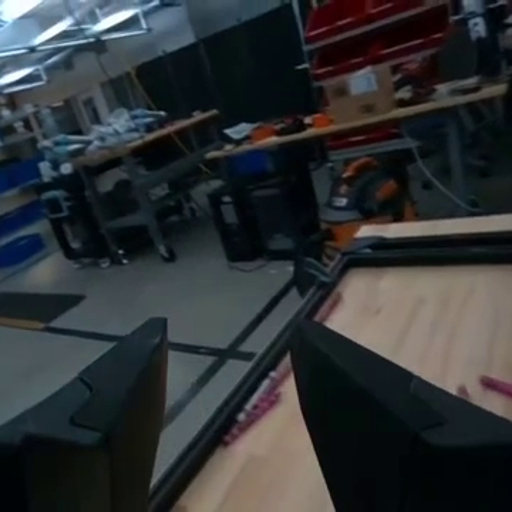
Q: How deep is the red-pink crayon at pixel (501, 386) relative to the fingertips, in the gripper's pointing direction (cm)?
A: Around 26.6 cm
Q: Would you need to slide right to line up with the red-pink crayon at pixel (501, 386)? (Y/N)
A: Y
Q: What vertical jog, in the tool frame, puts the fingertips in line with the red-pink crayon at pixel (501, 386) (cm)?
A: Down: 20.2 cm
